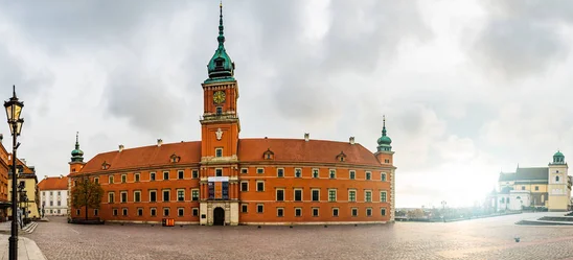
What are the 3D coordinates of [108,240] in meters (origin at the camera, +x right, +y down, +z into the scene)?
(-13.31, 8.27, 33.94)

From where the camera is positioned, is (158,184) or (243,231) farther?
(158,184)

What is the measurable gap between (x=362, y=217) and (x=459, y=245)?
41705mm

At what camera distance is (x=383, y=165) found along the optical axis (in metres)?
74.5

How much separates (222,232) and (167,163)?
2771 cm

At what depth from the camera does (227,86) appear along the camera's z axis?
223ft

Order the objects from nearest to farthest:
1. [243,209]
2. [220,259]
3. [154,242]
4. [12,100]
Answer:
[12,100], [220,259], [154,242], [243,209]

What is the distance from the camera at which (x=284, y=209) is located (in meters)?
66.8

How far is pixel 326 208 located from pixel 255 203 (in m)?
10.7

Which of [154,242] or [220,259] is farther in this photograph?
[154,242]

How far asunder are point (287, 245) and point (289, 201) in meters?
36.8

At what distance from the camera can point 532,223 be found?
53.4m

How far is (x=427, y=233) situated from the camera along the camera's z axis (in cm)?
4316

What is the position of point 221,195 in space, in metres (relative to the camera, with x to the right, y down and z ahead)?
(-9.42, 9.49, 65.90)

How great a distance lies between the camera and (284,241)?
34.3 m

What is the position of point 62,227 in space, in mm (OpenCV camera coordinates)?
(-27612, 11973, 55868)

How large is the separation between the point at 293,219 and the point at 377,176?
1633 centimetres

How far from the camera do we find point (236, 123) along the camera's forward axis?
223 ft

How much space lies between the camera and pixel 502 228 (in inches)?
1902

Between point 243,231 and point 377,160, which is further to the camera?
point 377,160

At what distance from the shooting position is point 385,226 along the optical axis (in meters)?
62.7

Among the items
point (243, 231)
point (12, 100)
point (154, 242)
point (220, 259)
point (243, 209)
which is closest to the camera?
point (12, 100)

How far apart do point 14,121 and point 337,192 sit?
56.9 metres
